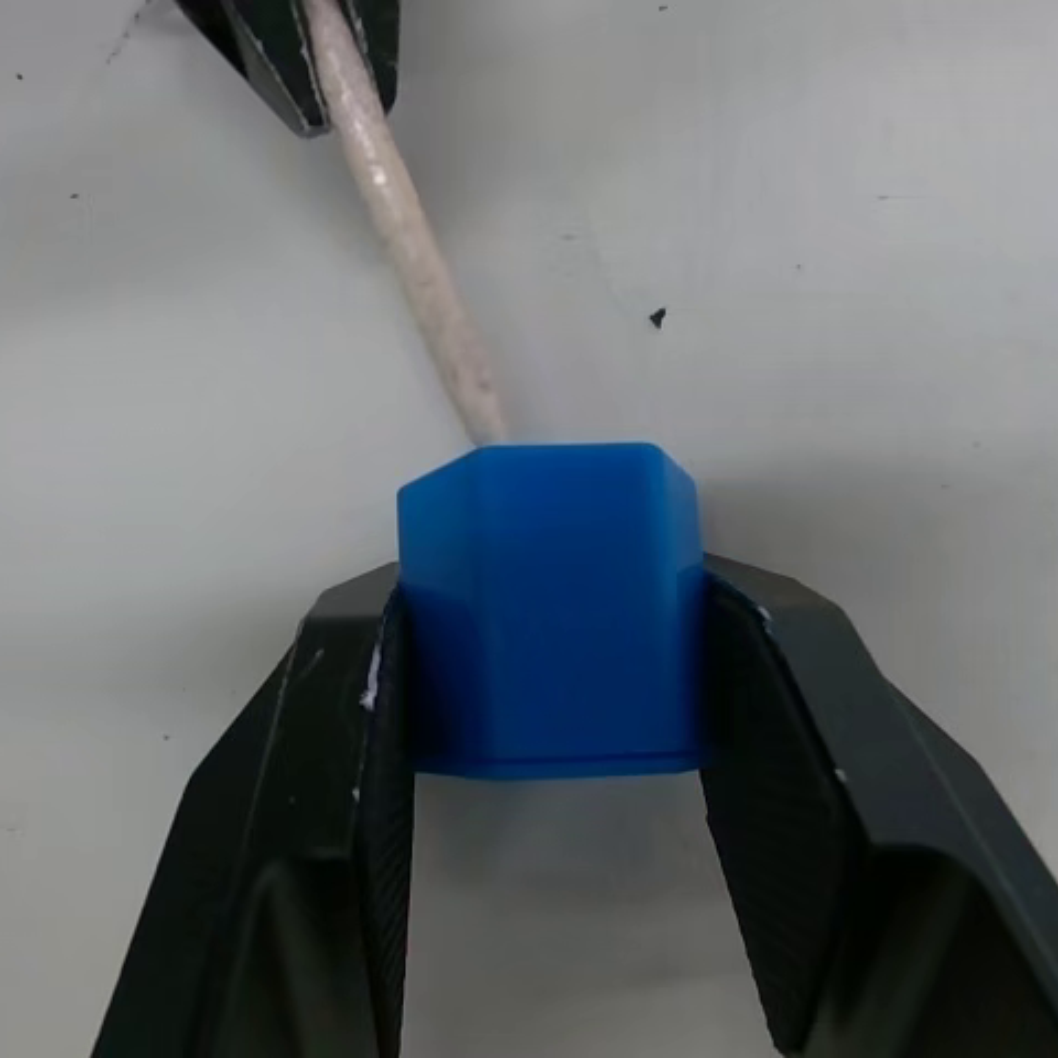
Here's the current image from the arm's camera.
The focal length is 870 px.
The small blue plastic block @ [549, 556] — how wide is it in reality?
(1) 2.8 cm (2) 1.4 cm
(1) 2.8 cm

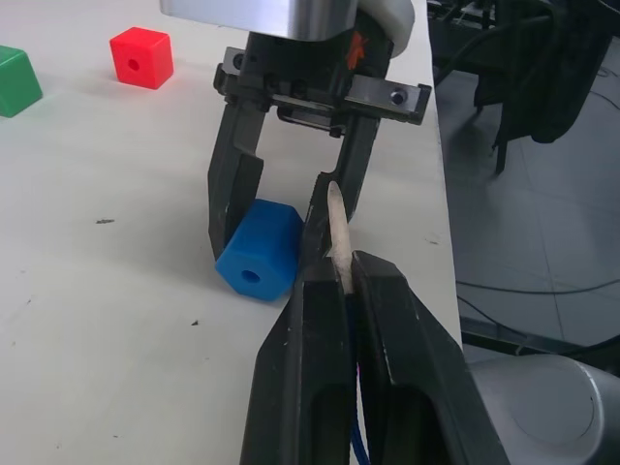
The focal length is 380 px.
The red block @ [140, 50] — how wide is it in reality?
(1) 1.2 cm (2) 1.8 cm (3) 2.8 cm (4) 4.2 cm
(4) 4.2 cm

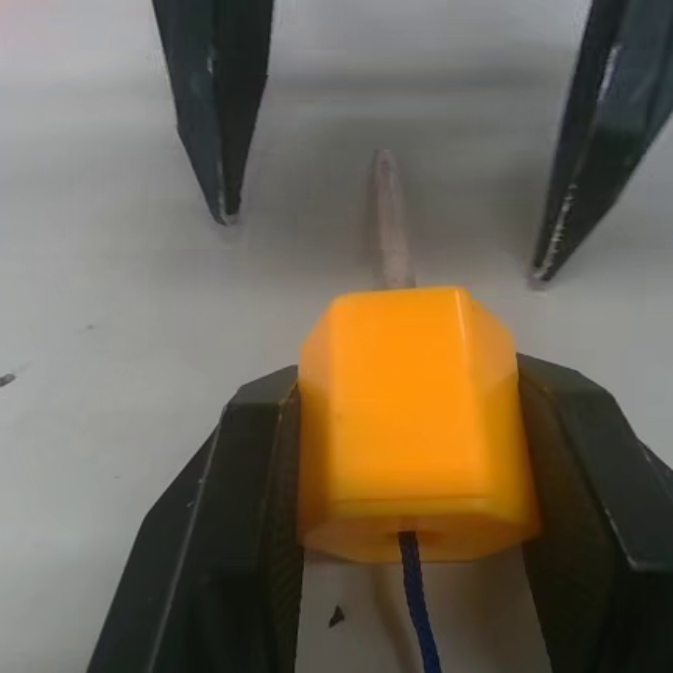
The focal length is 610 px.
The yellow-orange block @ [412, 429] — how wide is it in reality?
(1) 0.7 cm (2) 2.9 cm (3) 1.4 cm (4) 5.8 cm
(2) 2.9 cm

